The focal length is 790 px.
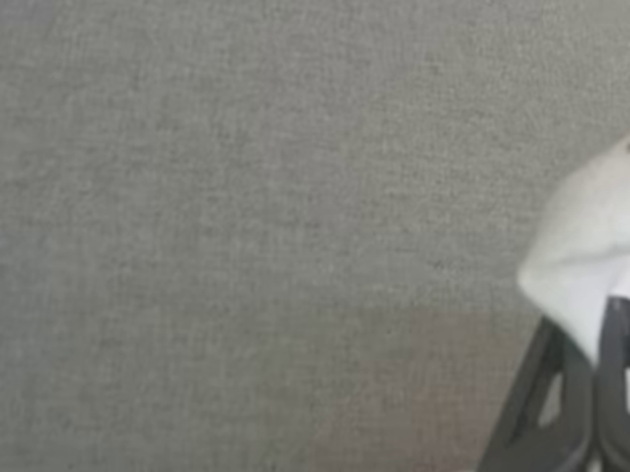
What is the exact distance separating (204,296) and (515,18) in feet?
0.51

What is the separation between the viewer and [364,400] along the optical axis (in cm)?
21.1

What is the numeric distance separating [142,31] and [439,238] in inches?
4.13

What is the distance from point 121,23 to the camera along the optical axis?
255mm

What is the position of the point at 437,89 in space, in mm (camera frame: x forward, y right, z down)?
(264, 40, -50)

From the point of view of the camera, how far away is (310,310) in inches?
8.69

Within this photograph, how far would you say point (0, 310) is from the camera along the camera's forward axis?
0.21 meters

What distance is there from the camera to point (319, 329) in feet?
0.72

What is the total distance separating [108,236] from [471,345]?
9.8 centimetres

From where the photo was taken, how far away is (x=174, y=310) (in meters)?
0.22

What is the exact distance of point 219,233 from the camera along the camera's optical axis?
0.746ft

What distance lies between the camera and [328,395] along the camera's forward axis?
0.691 feet

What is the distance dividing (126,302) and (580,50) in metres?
0.18

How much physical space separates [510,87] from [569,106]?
2.3cm

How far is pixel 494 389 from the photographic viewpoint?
217 millimetres

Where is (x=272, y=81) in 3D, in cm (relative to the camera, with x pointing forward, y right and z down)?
(25.4, -1.1, -4.7)

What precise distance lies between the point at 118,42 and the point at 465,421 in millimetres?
146

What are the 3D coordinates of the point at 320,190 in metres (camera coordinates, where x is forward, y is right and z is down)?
(0.238, 0.002, -0.014)
